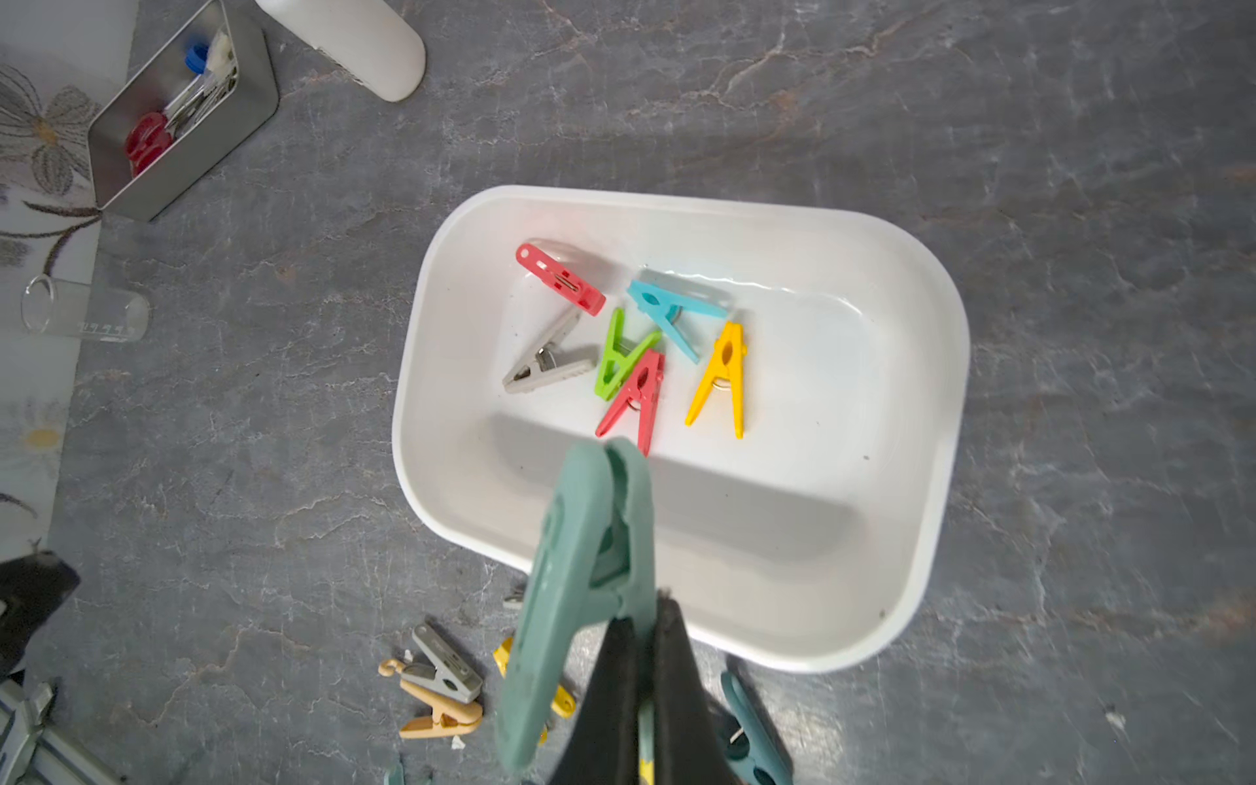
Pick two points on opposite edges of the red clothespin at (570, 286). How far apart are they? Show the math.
True size ≈ 5.9 cm
Edge pixels: (517, 249), (600, 307)
Size in the image = √((600 - 517)² + (307 - 249)²) = 101 px
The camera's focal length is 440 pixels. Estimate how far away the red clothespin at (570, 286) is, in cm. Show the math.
Depth = focal length · true size / size in the image = 440 · 5.9 / 101 = 25.7 cm
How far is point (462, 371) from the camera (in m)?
0.253
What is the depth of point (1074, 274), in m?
0.196
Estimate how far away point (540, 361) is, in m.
0.265
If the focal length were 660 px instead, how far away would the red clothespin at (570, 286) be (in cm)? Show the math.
Depth = focal length · true size / size in the image = 660 · 5.9 / 101 = 38.6 cm
